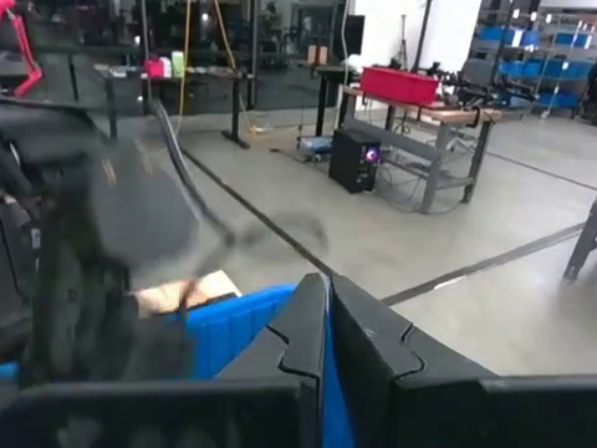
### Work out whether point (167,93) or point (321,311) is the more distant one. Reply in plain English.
Point (167,93) is the farther one.

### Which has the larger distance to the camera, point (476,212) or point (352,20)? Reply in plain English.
That's point (352,20).

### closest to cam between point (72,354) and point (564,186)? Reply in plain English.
Closer: point (72,354)

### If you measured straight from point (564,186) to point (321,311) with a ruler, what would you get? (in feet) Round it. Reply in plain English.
Estimated: 17 ft.

